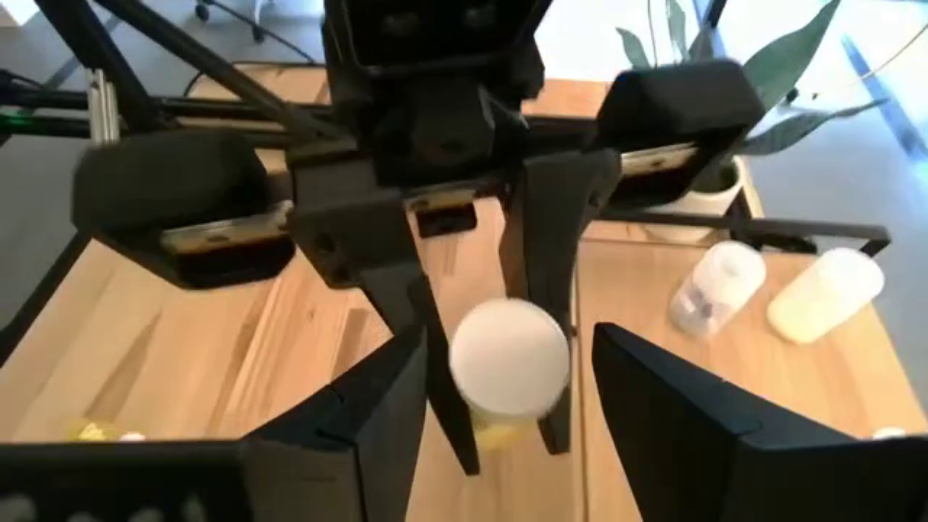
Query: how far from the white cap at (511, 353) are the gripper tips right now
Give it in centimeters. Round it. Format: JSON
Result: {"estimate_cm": 1}
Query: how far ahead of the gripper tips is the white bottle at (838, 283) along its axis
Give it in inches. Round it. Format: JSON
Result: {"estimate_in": 6}
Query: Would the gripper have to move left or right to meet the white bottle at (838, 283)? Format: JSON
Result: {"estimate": "right"}
